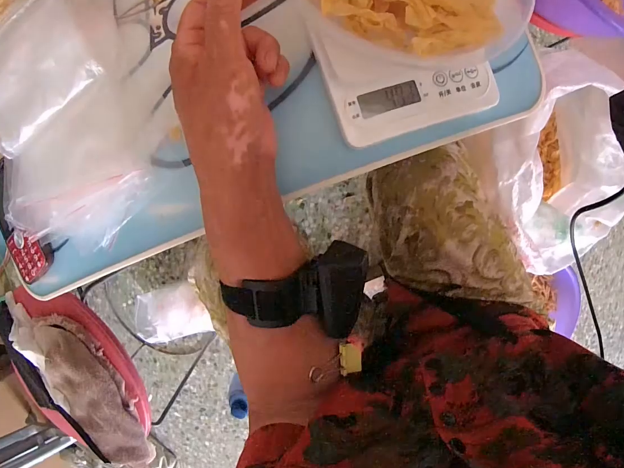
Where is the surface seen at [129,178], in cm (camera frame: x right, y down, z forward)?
(-15.1, -4.0, 25.1)

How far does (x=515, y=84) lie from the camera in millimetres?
249

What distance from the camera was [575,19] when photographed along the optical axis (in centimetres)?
24.4

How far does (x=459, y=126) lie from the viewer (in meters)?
0.253

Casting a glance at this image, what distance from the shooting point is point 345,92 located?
0.233 m

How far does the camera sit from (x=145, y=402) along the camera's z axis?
0.419m

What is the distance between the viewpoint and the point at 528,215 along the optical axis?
39.1 centimetres

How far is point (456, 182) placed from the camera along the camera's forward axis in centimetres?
32.7

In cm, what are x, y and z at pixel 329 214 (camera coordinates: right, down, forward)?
(4.1, -4.4, 79.9)

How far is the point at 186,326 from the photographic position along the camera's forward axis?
755mm

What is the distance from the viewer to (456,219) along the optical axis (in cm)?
33.4

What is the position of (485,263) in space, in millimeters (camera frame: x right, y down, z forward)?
(185, 35, 340)
